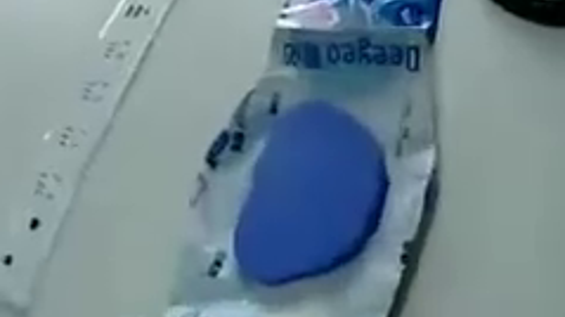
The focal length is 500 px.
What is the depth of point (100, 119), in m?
0.353
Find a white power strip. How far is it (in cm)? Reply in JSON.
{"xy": [17, 259], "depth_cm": 32.6}
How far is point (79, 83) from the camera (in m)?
0.378
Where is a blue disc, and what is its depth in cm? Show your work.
Location: (310, 216)
Endpoints: (250, 179), (379, 220)
Span in the image = √((379 − 250)² + (220 − 179)²) = 135 px
Real span ≈ 7.3 cm
Distance = focal length × real span ÷ span in the image = 500 × 7.3 ÷ 135 = 27.0 cm
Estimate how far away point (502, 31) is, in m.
0.276
